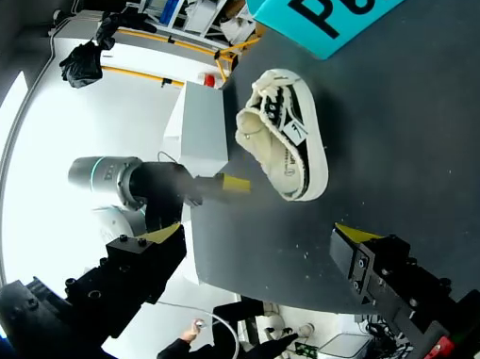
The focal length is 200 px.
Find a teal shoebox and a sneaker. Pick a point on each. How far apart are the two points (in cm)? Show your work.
Teal shoebox: at (290, 0), depth: about 20.1 cm
Sneaker: at (278, 127), depth: about 27.8 cm
Gap in the image plane: about 16.7 cm
Depth gap = 27.8 - 20.1 = 7.7 cm
Total distance = sqrt(gap in the image plane^2 + depth gap^2) = sqrt(16.7^2 + 7.7^2) = 18.4 cm
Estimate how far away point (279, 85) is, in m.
0.321
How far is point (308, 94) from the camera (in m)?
0.305
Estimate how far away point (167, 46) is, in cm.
183.2
